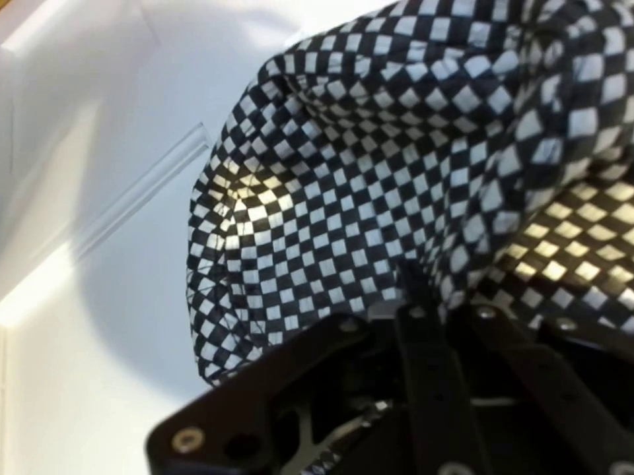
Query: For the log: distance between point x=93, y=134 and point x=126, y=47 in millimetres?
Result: 158
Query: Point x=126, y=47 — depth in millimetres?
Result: 652
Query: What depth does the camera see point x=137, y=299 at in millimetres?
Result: 393
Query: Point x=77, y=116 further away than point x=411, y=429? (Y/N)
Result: Y.
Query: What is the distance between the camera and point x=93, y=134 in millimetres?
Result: 568
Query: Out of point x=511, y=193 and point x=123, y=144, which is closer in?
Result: point x=511, y=193
